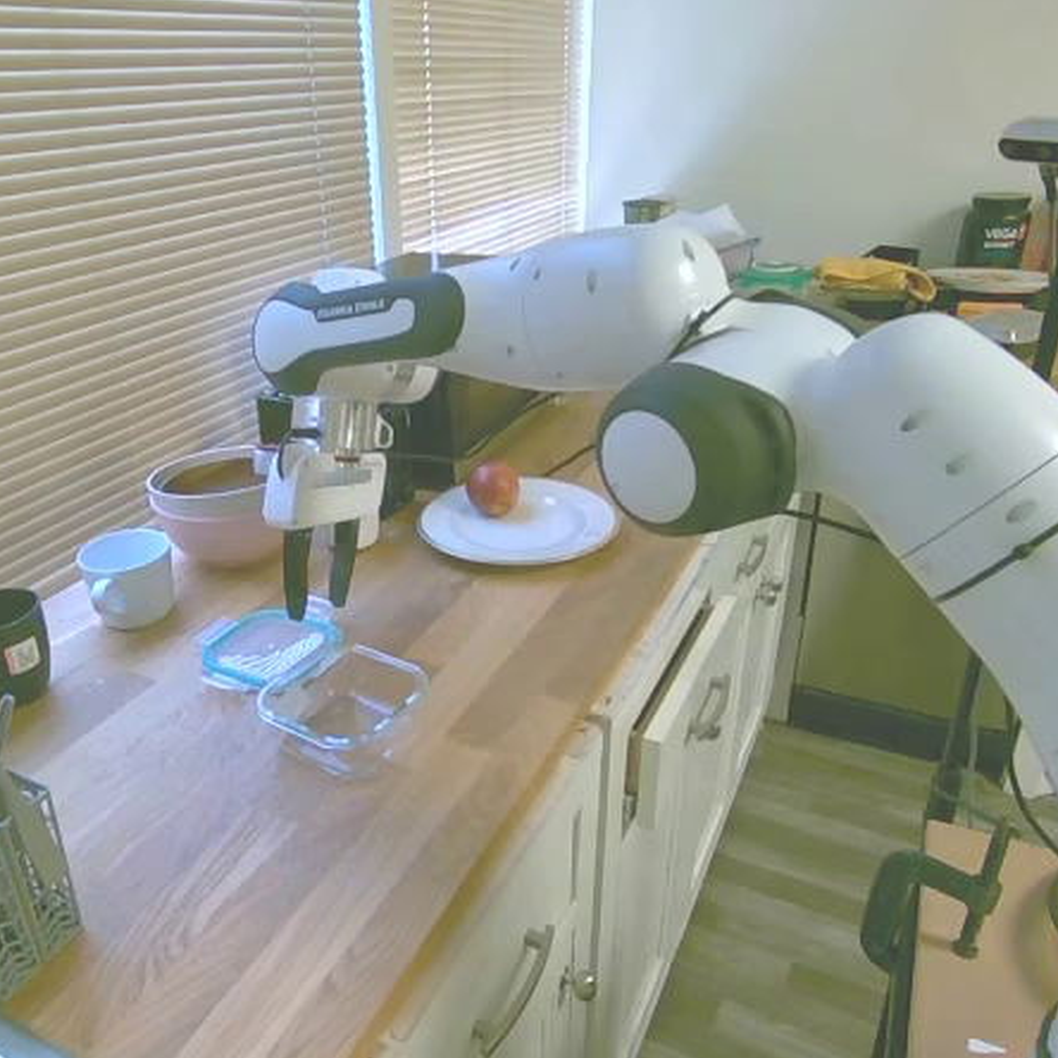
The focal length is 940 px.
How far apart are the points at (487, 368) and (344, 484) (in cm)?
31.8
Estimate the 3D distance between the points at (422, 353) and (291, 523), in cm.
26.2
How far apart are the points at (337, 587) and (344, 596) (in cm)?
1.3
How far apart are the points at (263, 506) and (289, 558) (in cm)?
7.1
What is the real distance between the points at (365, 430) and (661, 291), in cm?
41.8
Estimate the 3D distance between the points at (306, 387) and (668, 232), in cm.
34.0
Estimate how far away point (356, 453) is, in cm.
97.0
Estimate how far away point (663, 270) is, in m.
0.58
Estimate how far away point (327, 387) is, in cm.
83.0
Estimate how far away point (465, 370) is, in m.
0.71
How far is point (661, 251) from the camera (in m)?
0.59
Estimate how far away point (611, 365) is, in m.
0.63
